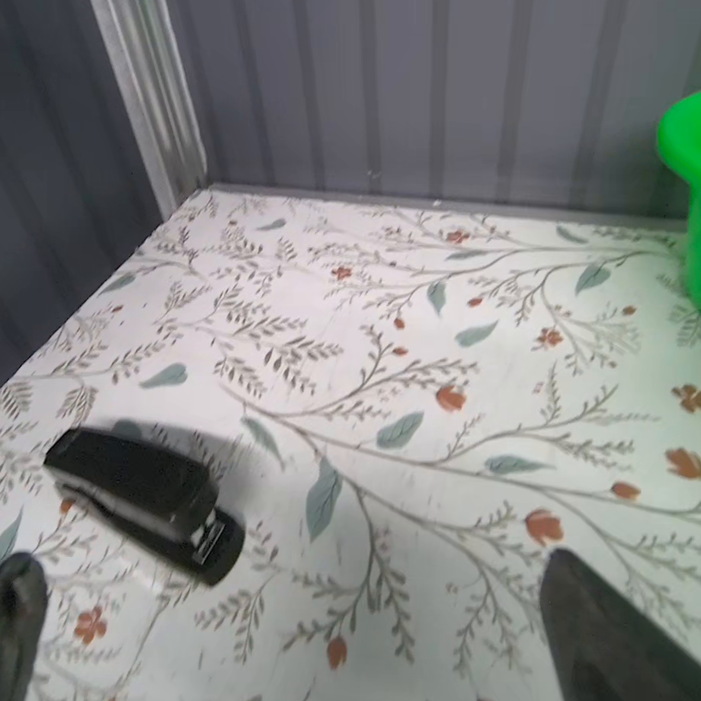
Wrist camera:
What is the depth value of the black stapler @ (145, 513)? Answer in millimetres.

around 210 millimetres

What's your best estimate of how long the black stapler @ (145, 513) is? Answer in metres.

around 0.10 metres

